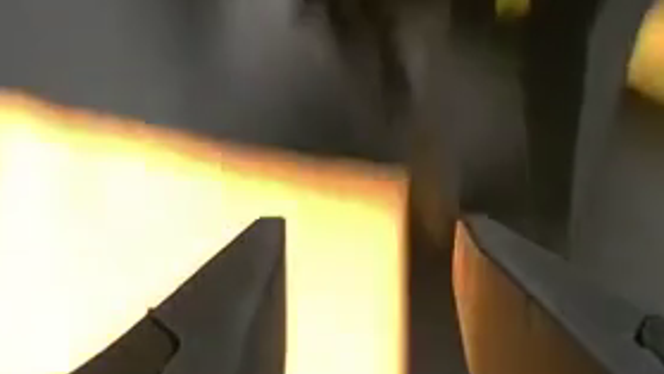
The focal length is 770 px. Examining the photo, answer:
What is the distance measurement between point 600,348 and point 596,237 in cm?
21.1

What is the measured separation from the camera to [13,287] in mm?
225

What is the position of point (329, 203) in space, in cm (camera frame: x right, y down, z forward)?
(-0.1, 0.5, 25.9)

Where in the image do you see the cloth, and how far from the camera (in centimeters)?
[84, 258], 23.4 centimeters

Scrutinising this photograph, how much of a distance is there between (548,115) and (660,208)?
8.2 centimetres

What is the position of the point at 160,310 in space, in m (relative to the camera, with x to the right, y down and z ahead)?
(-0.017, 0.012, 0.077)

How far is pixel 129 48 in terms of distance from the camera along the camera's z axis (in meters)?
0.284

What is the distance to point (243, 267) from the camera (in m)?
0.088

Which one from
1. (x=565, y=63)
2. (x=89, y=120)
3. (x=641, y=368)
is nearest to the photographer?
(x=641, y=368)

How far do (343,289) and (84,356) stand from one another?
7.9 centimetres

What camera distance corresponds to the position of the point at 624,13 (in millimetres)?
215

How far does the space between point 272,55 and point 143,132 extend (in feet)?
0.196

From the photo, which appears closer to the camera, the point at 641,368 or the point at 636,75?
the point at 641,368

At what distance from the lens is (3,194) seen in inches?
9.50

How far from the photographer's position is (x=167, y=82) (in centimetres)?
27.8

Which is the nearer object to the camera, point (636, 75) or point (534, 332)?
point (534, 332)

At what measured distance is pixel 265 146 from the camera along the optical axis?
0.269 meters

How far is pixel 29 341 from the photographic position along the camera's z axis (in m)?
0.217
